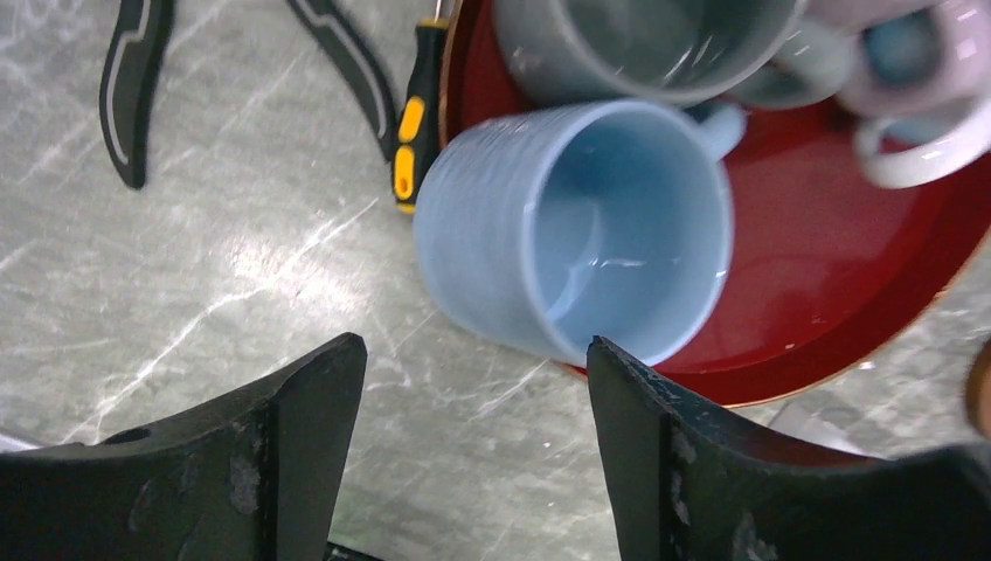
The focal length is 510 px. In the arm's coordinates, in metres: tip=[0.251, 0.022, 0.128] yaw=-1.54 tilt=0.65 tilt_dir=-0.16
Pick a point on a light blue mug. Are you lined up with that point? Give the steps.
Light blue mug: at (573, 219)
Going straight down, the gripper lands at: (463, 303)
Gap right in the picture ≈ 0.060 m
Gap up in the picture ≈ 0.023 m
Picture right, in the arm's axes = (cos(yaw), sin(yaw)) = (cos(-1.54), sin(-1.54)) = (0.031, -1.000)
Picture up, in the arm's axes = (-sin(yaw), cos(yaw)) = (1.000, 0.031)
Move = gap right × picture right + gap up × picture up = 0.060 × (0.031, -1.000) + 0.023 × (1.000, 0.031) = (0.025, -0.059) m
Goal = tip + move = (0.251, 0.022) + (0.025, -0.059) = (0.276, -0.037) m
Length of the move = √(0.025² + (-0.059)²) = 0.064 m
Lined up (within 0.02 m)? 0.064 ≥ 0.02, so no
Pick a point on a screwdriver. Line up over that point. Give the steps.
Screwdriver: at (417, 151)
Going straight down, the gripper lands at: (463, 303)
Gap right in the picture ≈ -0.015 m
Gap up in the picture ≈ 0.054 m
Picture right, in the arm's axes = (cos(yaw), sin(yaw)) = (cos(-1.54), sin(-1.54)) = (0.031, -1.000)
Picture up, in the arm's axes = (-sin(yaw), cos(yaw)) = (1.000, 0.031)
Move = gap right × picture right + gap up × picture up = -0.015 × (0.031, -1.000) + 0.054 × (1.000, 0.031) = (0.054, 0.017) m
Goal = tip + move = (0.251, 0.022) + (0.054, 0.017) = (0.305, 0.039) m
Length of the move = √(0.054² + 0.017²) = 0.057 m
Lined up already (within 0.02 m)? 0.057 ≥ 0.02, so no
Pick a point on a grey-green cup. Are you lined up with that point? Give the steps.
Grey-green cup: at (672, 52)
Going straight down, the gripper lands at: (463, 303)
Gap right in the picture ≈ 0.104 m
Gap up in the picture ≈ 0.102 m
Picture right, in the arm's axes = (cos(yaw), sin(yaw)) = (cos(-1.54), sin(-1.54)) = (0.031, -1.000)
Picture up, in the arm's axes = (-sin(yaw), cos(yaw)) = (1.000, 0.031)
Move = gap right × picture right + gap up × picture up = 0.104 × (0.031, -1.000) + 0.102 × (1.000, 0.031) = (0.105, -0.101) m
Goal = tip + move = (0.251, 0.022) + (0.105, -0.101) = (0.356, -0.079) m
Length of the move = √(0.105² + (-0.101)²) = 0.146 m
Lined up (within 0.02 m)? 0.146 ≥ 0.02, so no
